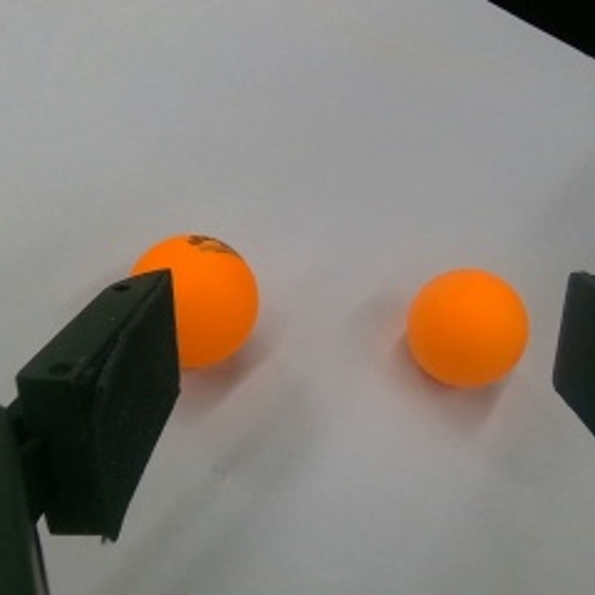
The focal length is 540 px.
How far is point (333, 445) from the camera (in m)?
0.169
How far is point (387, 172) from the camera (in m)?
0.258
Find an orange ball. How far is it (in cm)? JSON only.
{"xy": [214, 283], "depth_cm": 15.3}
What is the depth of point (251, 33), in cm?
30.1
